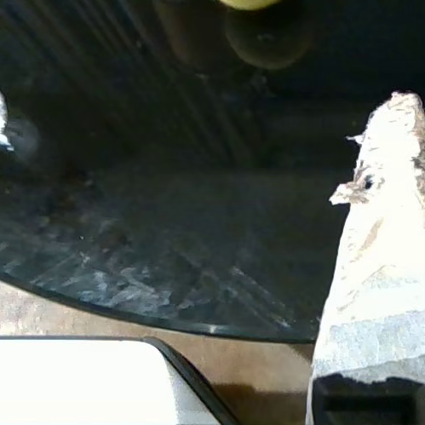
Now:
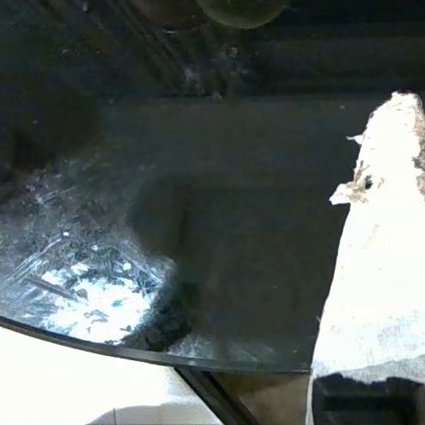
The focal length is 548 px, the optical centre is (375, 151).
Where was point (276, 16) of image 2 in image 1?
[299, 53]
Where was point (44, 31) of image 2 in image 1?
[103, 64]
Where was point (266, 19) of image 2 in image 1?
[290, 55]
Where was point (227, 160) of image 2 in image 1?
[255, 167]
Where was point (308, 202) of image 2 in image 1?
[324, 201]
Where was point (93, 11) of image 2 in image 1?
[145, 48]
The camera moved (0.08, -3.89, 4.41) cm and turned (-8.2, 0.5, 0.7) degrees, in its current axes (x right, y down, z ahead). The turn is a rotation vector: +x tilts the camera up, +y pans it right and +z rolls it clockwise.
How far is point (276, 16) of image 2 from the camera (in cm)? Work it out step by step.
In image 1: (299, 53)
Lens distortion: small
Without the rotation = (299, 53) rotated by (8.2, -0.5, -0.7) degrees = (289, -30)
Parallax in y = -30 - 16 = -46 px
Pixels from centre = -30 - 151 = -181 px
Depth = (focal length × move down - pixels from centre × move ahead) / parallax = (548 × (-3.89) - (-181) × 4.41) / (-46) = (-2131.72 - (-798.21)) / (-46) = -1333.51 / (-46) = 29.0 cm
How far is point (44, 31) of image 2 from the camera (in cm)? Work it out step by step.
In image 1: (103, 64)
Lens distortion: small
Without the rotation = (103, 64) rotated by (8.2, -0.5, -0.7) degrees = (86, -16)
Parallax in y = -16 - 31 = -47 px
Pixels from centre = -16 - 151 = -167 px
Depth = (focal length × move down - pixels from centre × move ahead) / parallax = (548 × (-3.89) - (-167) × 4.41) / (-47) = (-2131.72 - (-736.47)) / (-47) = -1395.25 / (-47) = 29.7 cm
